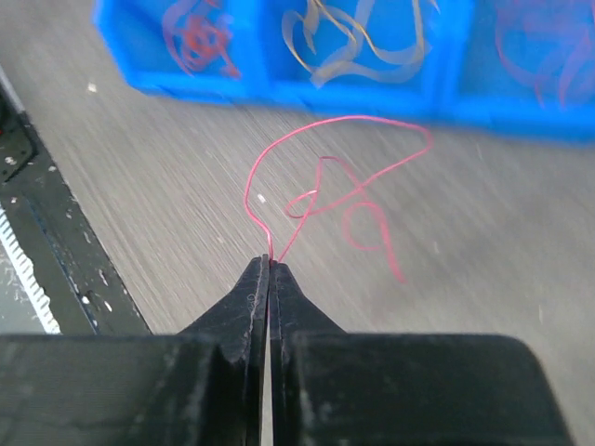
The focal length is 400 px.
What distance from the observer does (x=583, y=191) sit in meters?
0.336

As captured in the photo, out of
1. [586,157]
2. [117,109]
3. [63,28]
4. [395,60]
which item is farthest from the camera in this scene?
[63,28]

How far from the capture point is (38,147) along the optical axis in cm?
51.1

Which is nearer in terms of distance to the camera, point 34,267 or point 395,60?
point 395,60

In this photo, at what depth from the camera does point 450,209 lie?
0.362 m

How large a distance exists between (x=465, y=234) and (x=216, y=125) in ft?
0.903

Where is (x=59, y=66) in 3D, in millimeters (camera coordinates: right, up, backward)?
(-316, 208, -515)

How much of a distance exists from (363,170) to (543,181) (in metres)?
0.150

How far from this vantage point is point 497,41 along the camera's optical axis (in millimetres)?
362

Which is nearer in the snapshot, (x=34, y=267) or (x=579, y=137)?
(x=579, y=137)

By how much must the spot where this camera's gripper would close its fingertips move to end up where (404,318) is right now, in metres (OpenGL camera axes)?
(0.106, -0.068, -0.215)

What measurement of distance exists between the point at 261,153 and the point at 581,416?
0.355 metres

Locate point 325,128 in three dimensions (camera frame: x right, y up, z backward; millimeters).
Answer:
(27, 94, -402)

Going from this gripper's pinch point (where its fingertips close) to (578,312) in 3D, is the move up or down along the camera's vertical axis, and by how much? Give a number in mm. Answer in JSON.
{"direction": "down", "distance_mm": 54}

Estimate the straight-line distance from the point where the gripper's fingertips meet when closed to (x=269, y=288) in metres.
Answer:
0.036

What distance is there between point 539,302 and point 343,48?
29.0 cm

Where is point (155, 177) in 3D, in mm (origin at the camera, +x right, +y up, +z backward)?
(-164, 52, -454)

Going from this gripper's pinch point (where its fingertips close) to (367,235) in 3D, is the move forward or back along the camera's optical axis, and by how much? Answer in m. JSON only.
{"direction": "forward", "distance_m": 0.232}

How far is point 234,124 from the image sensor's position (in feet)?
1.416

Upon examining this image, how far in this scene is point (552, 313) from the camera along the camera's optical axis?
33.3cm

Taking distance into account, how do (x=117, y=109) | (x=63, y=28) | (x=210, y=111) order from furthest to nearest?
(x=63, y=28)
(x=117, y=109)
(x=210, y=111)

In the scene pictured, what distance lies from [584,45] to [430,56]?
157 millimetres

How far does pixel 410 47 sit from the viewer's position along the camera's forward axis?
383mm

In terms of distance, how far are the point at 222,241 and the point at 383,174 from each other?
177mm

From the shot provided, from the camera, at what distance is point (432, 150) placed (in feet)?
1.220

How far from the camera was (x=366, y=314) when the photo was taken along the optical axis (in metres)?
0.374
